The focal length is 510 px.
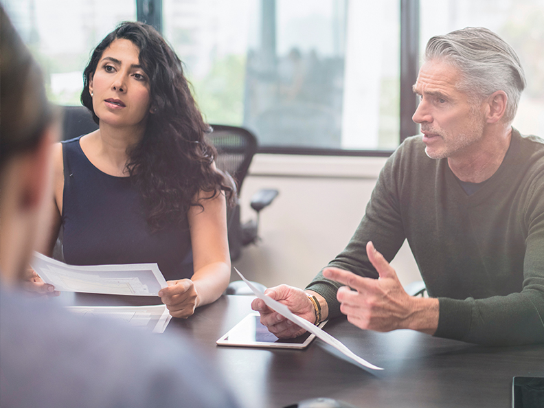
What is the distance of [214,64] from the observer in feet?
11.0

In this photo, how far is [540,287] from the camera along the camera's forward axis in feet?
3.24

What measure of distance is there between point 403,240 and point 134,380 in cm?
128

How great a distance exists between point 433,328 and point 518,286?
1.54 feet

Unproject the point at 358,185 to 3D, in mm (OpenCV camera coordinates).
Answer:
(535, -113, 3170)

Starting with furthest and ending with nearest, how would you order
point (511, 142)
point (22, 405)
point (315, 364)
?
point (511, 142), point (315, 364), point (22, 405)

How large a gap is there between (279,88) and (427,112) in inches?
81.5

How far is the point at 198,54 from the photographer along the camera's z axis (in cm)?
334

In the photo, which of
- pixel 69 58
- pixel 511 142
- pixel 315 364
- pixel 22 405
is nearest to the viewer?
pixel 22 405

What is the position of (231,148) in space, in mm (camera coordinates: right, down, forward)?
(-183, -255, 2330)

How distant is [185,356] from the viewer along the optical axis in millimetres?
273

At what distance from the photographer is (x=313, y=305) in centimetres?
107

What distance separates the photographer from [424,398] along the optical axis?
0.72 m

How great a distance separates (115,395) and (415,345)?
78 centimetres

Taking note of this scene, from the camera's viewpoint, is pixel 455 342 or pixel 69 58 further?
pixel 69 58

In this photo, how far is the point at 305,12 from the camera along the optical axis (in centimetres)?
321

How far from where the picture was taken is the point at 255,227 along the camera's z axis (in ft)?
9.02

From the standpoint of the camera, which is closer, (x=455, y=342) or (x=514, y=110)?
(x=455, y=342)

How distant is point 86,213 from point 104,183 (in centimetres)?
10

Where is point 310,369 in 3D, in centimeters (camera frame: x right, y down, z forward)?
(6, 26, 82)

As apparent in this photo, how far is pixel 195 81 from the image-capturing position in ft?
11.1

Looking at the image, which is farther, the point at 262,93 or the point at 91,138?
the point at 262,93

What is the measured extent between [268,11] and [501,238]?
2.44 meters
